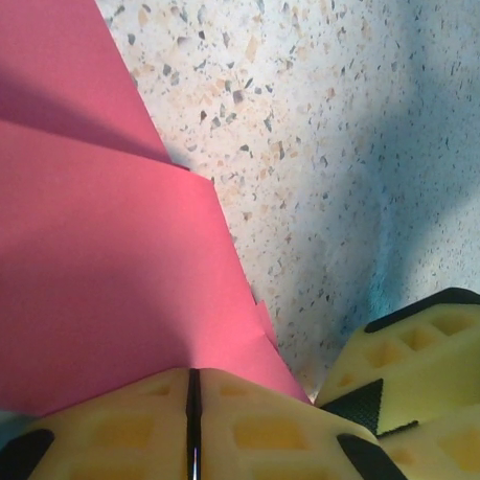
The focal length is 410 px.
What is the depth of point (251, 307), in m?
0.104
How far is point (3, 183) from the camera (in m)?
0.058
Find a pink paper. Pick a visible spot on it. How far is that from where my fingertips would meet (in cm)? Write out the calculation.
Where the fingertips would meet: at (193, 387), depth ≈ 9.3 cm
Pink paper: at (38, 270), depth ≈ 6.3 cm
Ahead = object depth − fingertip depth = 6.3 − 9.3 = -3.0 cm
Right of the fingertips ≈ -2.5 cm
Down from the fingertips ≈ -2.9 cm
Distance = √(ahead² + right² + down²) = √((-3.0)² + (-2.5)² + (-2.9)²) = 4.9 cm
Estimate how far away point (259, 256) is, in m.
0.107
